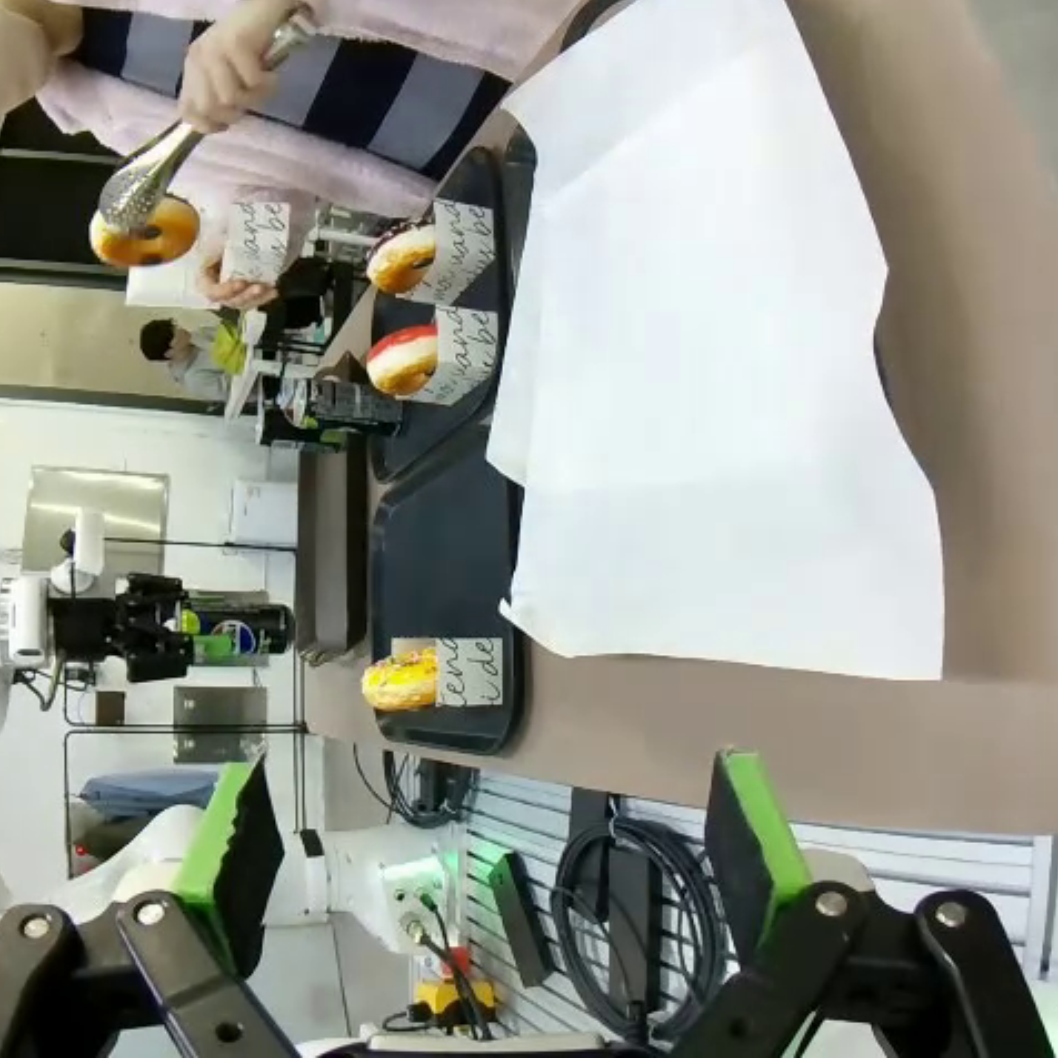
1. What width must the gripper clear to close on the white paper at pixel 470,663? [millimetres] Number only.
46
